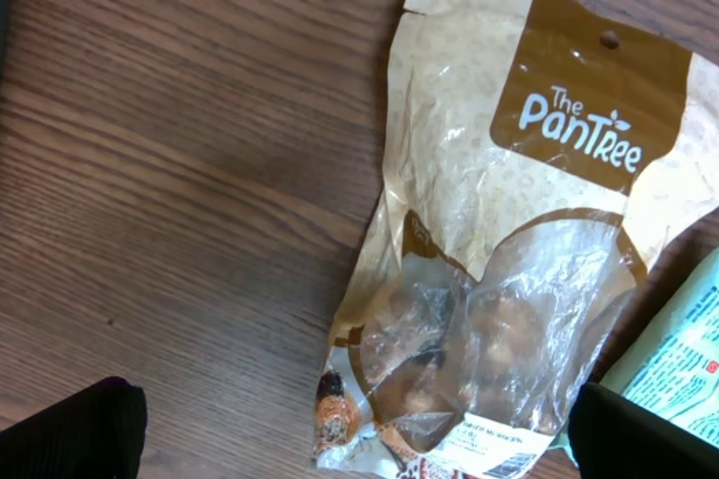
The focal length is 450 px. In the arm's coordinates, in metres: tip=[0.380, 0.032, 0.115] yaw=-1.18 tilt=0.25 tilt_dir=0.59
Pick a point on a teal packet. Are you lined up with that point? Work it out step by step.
Teal packet: pixel (699, 371)
Going straight down, the gripper lands at: (360, 267)
Error right in the image ≈ 0.145 m
Error up in the image ≈ -0.036 m
Image right, in the arm's axes = (cos(yaw), sin(yaw)) = (cos(-1.18), sin(-1.18)) = (0.381, -0.925)
Image up, in the arm's axes = (-sin(yaw), cos(yaw)) = (0.925, 0.381)
Move = error right · image right + error up · image up = 0.145 · (0.381, -0.925) + (-0.036) · (0.925, 0.381) = (0.022, -0.148) m
Target = tip + move = (0.380, 0.032) + (0.022, -0.148) = (0.402, -0.116) m
Length of the move = √(0.022² + (-0.148)²) = 0.150 m
Lined up (within 0.02 m)? 0.150 ≥ 0.02, so no
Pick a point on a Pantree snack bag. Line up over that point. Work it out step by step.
Pantree snack bag: pixel (571, 129)
Going straight down, the gripper lands at: (360, 267)
Error right in the image ≈ 0.075 m
Error up in the image ≈ 0.062 m
Image right, in the arm's axes = (cos(yaw), sin(yaw)) = (cos(-1.18), sin(-1.18)) = (0.381, -0.925)
Image up, in the arm's axes = (-sin(yaw), cos(yaw)) = (0.925, 0.381)
Move = error right · image right + error up · image up = 0.075 · (0.381, -0.925) + 0.062 · (0.925, 0.381) = (0.086, -0.046) m
Target = tip + move = (0.380, 0.032) + (0.086, -0.046) = (0.466, -0.014) m
Length of the move = √(0.086² + (-0.046)²) = 0.098 m
Lined up before moving (within 0.02 m)? 0.098 ≥ 0.02, so no
